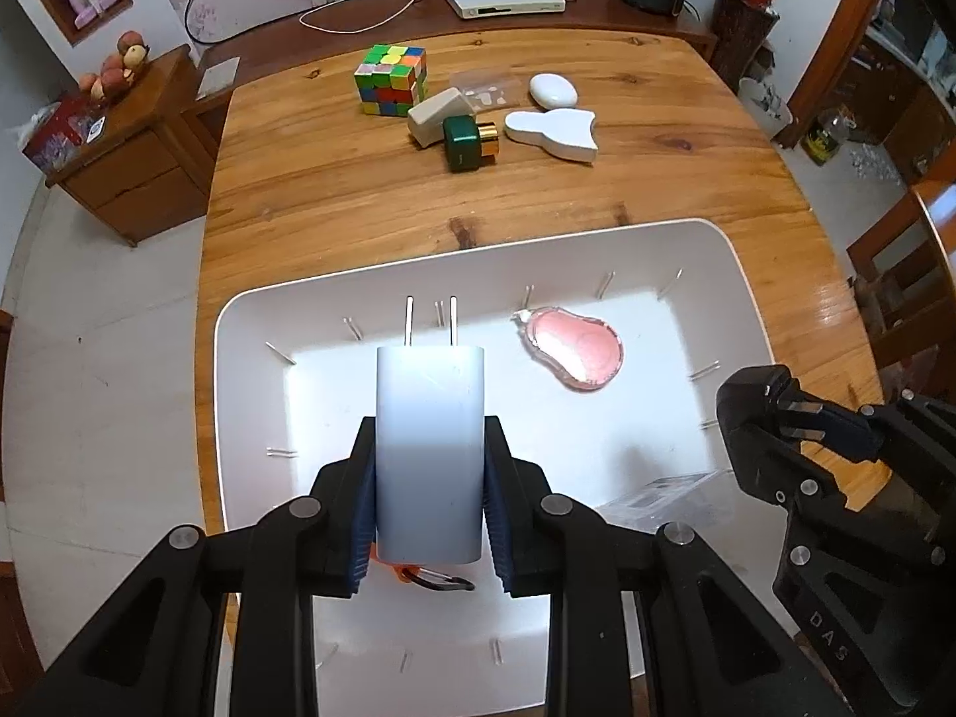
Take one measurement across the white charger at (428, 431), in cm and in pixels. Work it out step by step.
Real span ≈ 2.5 cm
Edge pixels: (376, 431), (483, 431)
Span in pixels = 483 − 376 = 107 px
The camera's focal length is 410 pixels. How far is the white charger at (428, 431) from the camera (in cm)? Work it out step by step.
Distance from the camera = focal length × real span ÷ span in pixels = 410 × 2.5 ÷ 107 = 9.6 cm
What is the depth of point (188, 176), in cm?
100.3
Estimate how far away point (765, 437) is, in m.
0.106
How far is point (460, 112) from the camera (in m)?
0.320
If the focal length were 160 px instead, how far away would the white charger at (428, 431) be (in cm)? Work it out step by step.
Distance from the camera = focal length × real span ÷ span in pixels = 160 × 2.5 ÷ 107 = 3.7 cm
